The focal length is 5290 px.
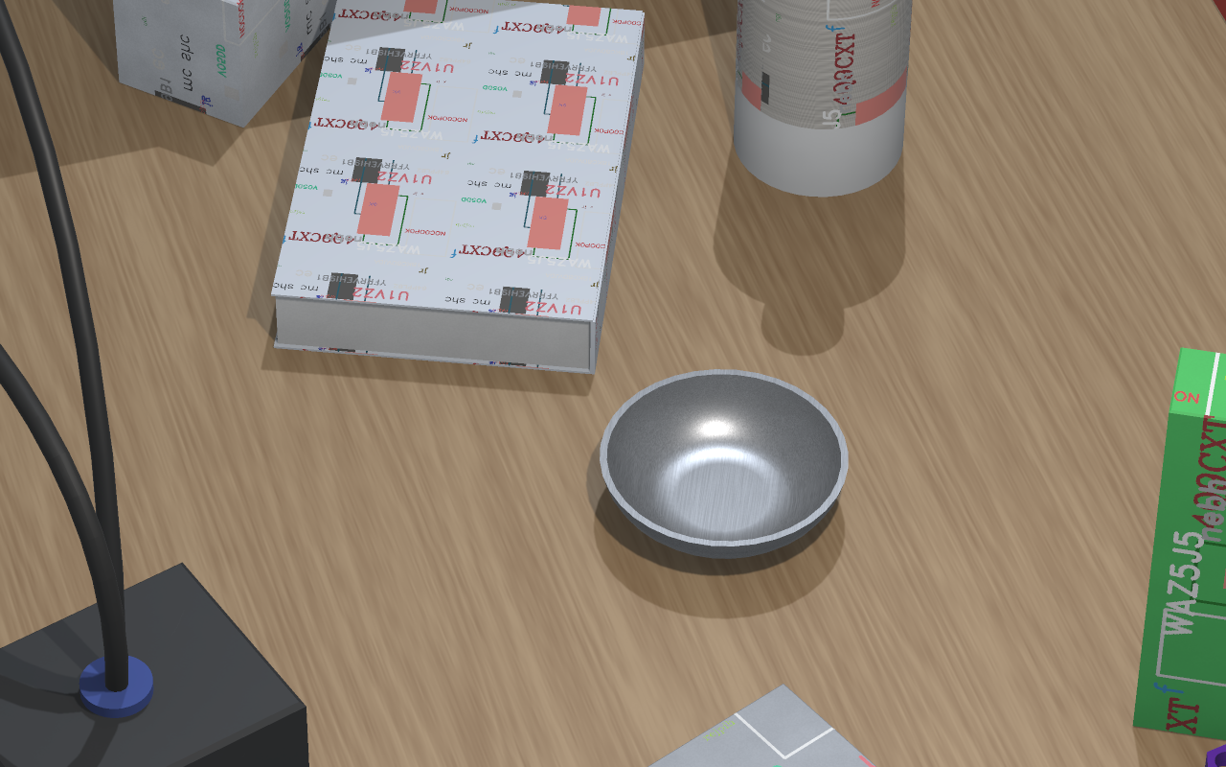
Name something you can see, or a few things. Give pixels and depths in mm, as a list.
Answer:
- bowl (723, 462): 2215 mm

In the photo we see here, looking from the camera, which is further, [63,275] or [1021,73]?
[1021,73]

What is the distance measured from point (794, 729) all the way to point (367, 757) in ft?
0.561

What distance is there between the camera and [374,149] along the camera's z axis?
2.311 m

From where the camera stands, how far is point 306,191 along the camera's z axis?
2.291 metres

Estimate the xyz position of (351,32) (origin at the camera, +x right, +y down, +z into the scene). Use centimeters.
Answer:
(-11.7, -15.7, 236.6)

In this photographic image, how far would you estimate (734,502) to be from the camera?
2.198 m

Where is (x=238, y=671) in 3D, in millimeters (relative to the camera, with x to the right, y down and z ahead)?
(-140, 108, 1981)

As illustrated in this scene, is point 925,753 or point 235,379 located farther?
point 235,379

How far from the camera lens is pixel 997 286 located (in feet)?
7.541

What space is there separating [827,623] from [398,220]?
0.275m

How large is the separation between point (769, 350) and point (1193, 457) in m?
0.307

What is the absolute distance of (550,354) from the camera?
2.255 meters

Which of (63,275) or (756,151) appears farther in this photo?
(756,151)

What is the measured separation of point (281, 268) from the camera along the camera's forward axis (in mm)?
2256

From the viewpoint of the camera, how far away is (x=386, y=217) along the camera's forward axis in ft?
7.480

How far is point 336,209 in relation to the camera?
2.283m

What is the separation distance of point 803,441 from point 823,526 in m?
0.040
